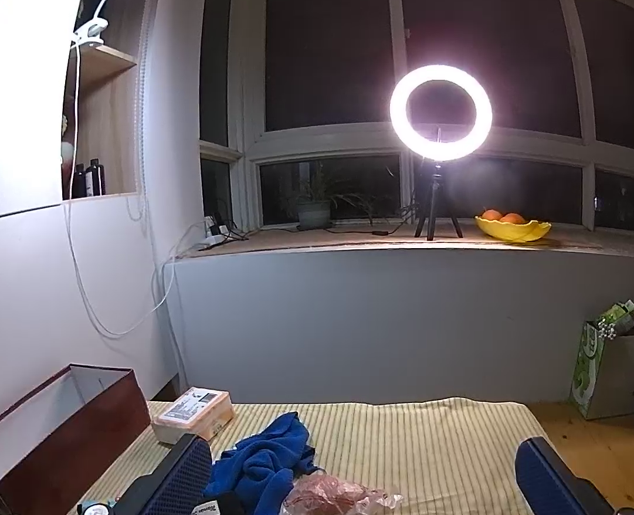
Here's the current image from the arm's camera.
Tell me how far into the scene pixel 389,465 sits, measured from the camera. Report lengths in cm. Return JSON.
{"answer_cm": 37.9}

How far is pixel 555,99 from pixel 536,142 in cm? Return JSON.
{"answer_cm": 27.3}

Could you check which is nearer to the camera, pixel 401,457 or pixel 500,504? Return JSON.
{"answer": "pixel 500,504"}

